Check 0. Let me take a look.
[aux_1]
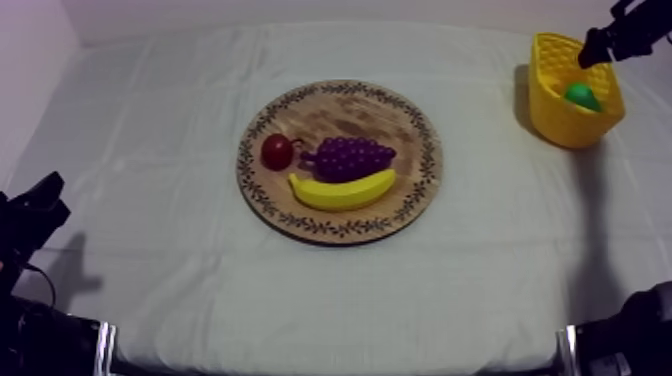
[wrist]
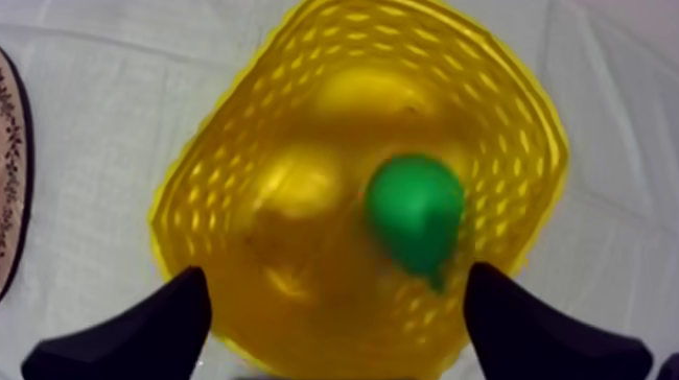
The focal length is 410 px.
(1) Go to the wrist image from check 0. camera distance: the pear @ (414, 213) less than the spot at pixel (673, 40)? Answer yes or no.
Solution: Yes
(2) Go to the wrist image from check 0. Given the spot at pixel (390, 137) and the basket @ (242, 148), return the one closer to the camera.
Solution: The basket @ (242, 148)
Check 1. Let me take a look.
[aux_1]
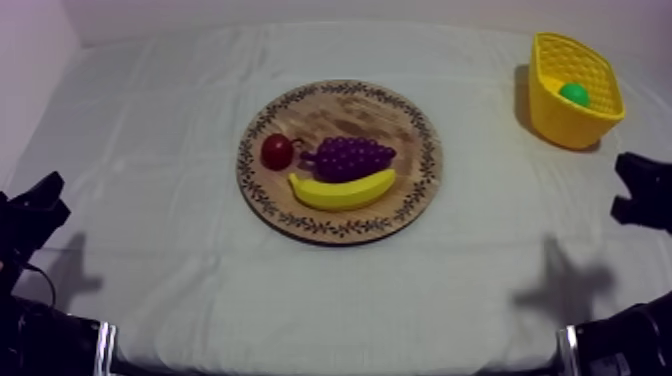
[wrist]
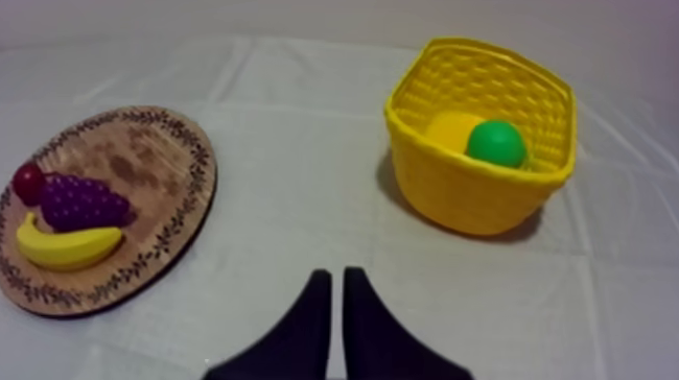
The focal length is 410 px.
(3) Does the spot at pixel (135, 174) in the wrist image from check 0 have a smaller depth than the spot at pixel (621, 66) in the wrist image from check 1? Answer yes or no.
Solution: Yes
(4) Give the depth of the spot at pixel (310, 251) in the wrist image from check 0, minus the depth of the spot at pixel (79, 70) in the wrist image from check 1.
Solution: -30.0 cm
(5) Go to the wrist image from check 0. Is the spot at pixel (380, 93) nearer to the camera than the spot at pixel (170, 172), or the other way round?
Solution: The spot at pixel (170, 172)
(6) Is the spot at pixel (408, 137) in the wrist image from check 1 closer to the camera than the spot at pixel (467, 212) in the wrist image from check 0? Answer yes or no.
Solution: No
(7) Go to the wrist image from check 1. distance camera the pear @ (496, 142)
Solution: Approximately 38.3 cm
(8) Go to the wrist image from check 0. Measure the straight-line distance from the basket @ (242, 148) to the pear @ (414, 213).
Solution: Approximately 10.8 cm
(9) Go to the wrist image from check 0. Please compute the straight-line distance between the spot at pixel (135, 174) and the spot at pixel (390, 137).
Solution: Approximately 19.6 cm
